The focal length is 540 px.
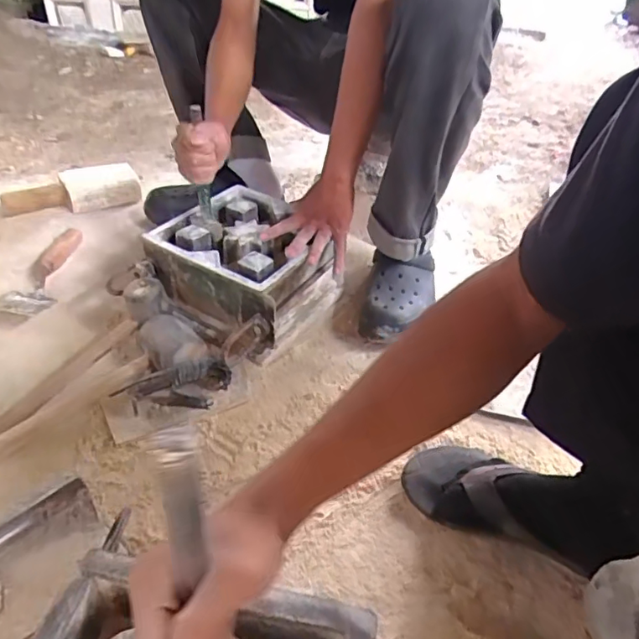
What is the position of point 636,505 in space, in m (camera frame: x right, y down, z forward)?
(0.305, 0.178, 0.520)

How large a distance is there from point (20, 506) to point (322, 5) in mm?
882

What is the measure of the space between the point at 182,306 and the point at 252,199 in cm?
22.0

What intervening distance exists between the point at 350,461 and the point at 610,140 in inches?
9.89

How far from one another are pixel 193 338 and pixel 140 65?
5.384ft

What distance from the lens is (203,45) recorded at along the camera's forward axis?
1063 mm

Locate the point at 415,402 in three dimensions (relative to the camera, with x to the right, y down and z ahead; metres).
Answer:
(0.068, 0.059, 0.387)

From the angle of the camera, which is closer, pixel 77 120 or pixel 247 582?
pixel 247 582

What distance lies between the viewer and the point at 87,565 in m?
0.441

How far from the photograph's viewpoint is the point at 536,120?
190.2 cm

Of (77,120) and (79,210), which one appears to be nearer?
(79,210)

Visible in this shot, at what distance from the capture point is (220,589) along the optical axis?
0.287 m

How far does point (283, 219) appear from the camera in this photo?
0.862 meters

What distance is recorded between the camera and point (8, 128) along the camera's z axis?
1380 mm

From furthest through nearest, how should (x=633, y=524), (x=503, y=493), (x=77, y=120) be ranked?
(x=77, y=120) > (x=503, y=493) > (x=633, y=524)

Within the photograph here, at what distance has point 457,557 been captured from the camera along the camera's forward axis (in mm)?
604

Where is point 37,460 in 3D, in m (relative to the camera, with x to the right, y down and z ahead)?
(-0.327, 0.164, 0.650)

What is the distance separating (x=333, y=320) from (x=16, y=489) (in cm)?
49.9

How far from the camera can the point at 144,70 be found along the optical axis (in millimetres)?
1950

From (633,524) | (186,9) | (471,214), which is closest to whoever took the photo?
(633,524)

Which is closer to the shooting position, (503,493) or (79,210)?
(503,493)

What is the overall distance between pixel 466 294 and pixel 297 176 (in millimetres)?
994

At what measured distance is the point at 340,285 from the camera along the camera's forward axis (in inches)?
37.01
